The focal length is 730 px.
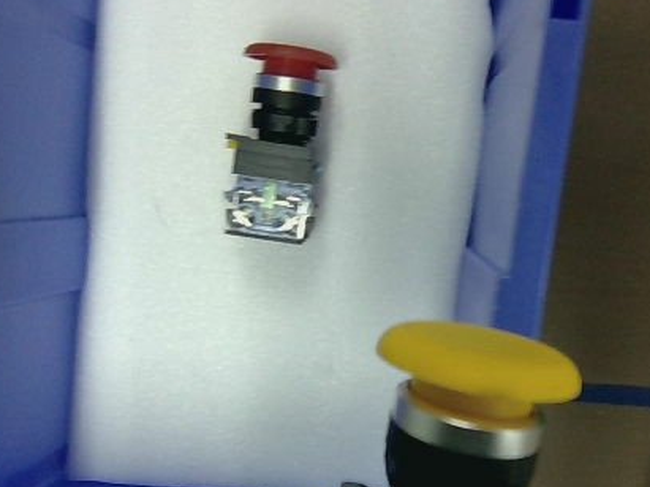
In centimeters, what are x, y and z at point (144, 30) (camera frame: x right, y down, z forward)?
(-7.8, -9.2, 33.1)

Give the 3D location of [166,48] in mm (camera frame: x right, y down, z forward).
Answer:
(-68, -85, 331)

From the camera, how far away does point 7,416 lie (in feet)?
0.952

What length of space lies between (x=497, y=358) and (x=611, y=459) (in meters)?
0.258

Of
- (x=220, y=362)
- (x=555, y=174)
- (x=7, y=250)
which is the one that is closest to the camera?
(x=555, y=174)

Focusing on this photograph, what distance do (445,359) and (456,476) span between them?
0.022m

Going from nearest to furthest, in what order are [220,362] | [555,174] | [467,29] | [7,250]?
[555,174], [7,250], [467,29], [220,362]

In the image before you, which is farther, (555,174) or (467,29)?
(467,29)

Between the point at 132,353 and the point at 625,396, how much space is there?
23.7 centimetres

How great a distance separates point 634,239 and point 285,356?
176 millimetres

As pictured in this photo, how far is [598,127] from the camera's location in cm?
34.2

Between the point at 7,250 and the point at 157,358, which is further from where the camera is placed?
the point at 157,358

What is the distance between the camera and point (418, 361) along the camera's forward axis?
0.465 ft

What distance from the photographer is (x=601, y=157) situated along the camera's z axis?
13.51 inches

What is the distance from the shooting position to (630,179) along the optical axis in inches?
13.48

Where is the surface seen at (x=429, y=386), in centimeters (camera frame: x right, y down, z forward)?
(2.0, 2.8, 14.1)

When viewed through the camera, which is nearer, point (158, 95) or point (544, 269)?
point (544, 269)

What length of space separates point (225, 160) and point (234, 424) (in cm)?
12.0

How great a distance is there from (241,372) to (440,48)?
0.169m

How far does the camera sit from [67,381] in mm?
337

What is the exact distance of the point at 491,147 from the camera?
286 millimetres

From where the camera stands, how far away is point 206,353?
337 mm

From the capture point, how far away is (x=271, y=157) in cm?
29.9
